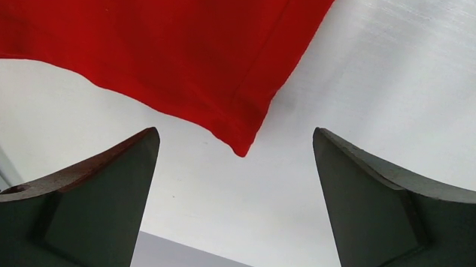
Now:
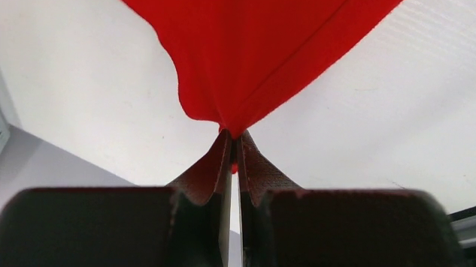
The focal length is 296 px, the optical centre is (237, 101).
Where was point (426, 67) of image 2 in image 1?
[433, 131]
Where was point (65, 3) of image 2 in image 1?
[59, 95]
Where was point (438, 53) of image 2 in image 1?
[443, 119]
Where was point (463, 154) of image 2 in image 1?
out of view
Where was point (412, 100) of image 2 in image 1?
[422, 158]
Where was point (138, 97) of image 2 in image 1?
hidden
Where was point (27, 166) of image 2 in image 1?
hidden
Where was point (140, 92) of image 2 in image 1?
hidden
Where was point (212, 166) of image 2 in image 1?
on the gripper
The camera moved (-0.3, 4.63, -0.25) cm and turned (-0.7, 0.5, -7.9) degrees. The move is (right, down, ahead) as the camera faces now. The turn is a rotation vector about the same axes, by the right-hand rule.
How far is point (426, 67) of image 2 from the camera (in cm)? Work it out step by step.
Match in image 1: (433, 131)
Lens distortion: small
Without the rotation = (433, 131) rotated by (0.7, -0.5, 7.9) degrees = (423, 153)
Parallax in y = 153 - 67 = 86 px
Pixels from centre = 153 - 101 = 52 px
Depth = (focal length · move down - pixels from centre · move ahead) / parallax = (296 · 4.63 - 52 · (-0.25)) / 86 = (1370.48 - (-13)) / 86 = 1383.48 / 86 = 16.1 cm
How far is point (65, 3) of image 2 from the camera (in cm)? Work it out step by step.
Match in image 1: (59, 95)
Lens distortion: small
Without the rotation = (59, 95) rotated by (0.7, -0.5, 7.9) degrees = (58, 67)
Parallax in y = 67 - 3 = 64 px
Pixels from centre = 67 - 101 = -34 px
Depth = (focal length · move down - pixels from centre · move ahead) / parallax = (296 · 4.63 - (-34) · (-0.25)) / 64 = (1370.48 - 8.5) / 64 = 1361.98 / 64 = 21.3 cm
